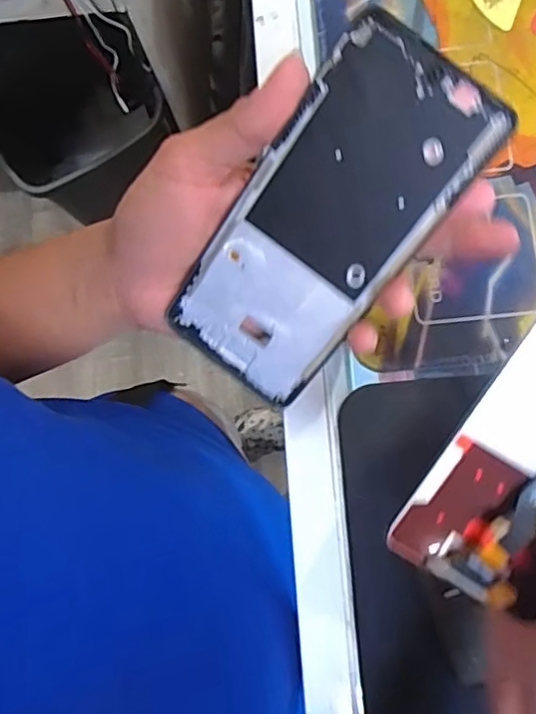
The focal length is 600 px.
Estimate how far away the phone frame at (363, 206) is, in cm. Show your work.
Opposite edges: (445, 56), (207, 357)
Actual span: about 16.5 cm
Span in the image = sqrt((445 - 207)^2 + (357 - 56)^2) = 384 px
Distance from the camera = focal length * actual span / span in the image = 600 * 16.5 / 384 = 25.8 cm
